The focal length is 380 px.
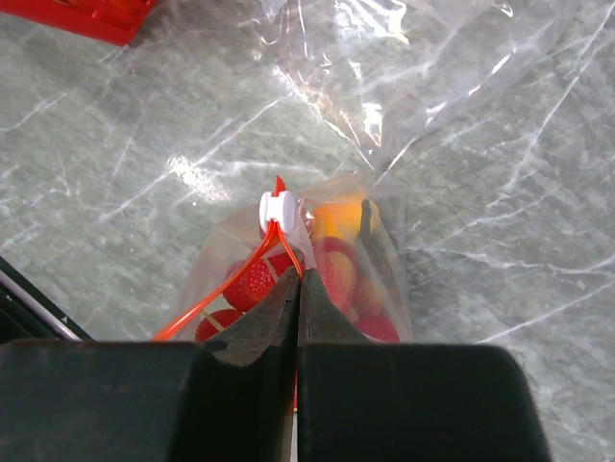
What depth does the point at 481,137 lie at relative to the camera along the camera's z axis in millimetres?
332

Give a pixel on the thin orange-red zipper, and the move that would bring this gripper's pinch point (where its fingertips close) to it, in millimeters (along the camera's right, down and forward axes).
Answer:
(275, 231), offset (-9, -17, -8)

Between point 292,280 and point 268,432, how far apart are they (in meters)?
0.06

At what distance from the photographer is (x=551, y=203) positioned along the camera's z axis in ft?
1.08

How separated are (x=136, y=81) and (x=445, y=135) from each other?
0.997 feet

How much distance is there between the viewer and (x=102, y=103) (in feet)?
1.26

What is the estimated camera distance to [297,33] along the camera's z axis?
34.4cm

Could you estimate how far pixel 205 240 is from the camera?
38.8 centimetres

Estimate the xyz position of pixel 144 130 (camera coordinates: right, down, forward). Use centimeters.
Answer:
(-17.3, -10.0, 38.1)

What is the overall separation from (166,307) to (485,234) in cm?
33.2

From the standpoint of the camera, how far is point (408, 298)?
362 millimetres

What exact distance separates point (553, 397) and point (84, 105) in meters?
0.55

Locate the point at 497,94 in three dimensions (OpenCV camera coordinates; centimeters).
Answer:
(15.8, -11.6, 32.5)

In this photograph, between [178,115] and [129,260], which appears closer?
[178,115]

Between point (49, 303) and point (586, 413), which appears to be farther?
point (49, 303)

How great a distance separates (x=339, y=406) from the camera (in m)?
0.03

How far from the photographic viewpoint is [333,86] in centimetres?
34.5

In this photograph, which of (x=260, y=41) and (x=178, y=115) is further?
(x=178, y=115)
